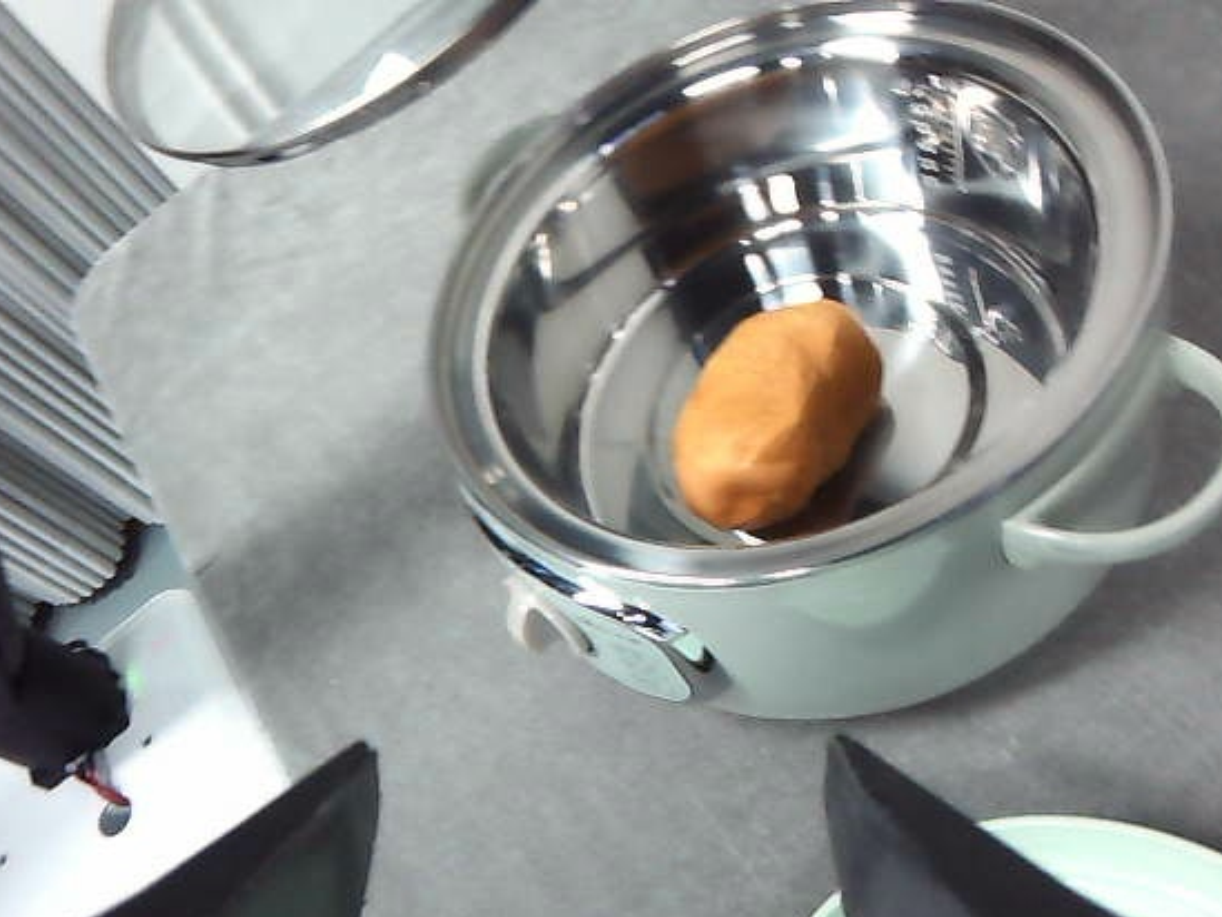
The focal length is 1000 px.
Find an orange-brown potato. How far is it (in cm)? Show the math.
Pixel: (784, 399)
Opposite edges: (688, 503), (858, 324)
Size in the image = sqrt((858 - 688)^2 + (503 - 324)^2) = 247 px
Actual size ≈ 8.7 cm
Depth = focal length * actual size / size in the image = 1000 * 8.7 / 247 = 35.2 cm
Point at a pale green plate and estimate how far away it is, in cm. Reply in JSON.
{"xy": [1198, 900], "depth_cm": 30.2}
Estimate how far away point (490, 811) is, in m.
0.419
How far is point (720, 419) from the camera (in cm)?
34.6
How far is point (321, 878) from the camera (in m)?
0.102
